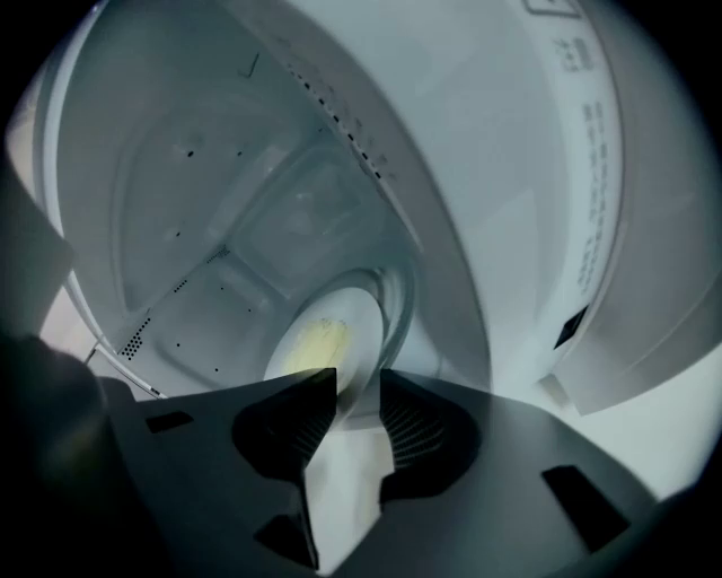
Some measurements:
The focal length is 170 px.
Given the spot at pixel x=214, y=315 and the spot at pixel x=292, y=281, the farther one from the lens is the spot at pixel x=292, y=281.
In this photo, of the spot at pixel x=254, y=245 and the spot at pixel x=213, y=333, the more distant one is the spot at pixel x=254, y=245.
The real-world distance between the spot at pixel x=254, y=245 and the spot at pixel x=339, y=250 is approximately 16.5 cm.
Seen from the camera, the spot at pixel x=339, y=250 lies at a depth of 30.1 cm.
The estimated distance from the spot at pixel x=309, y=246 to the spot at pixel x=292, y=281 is 9.2 cm.
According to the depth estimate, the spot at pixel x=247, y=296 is 31.6 cm from the camera.
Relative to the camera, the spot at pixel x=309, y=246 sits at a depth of 30.1 cm.
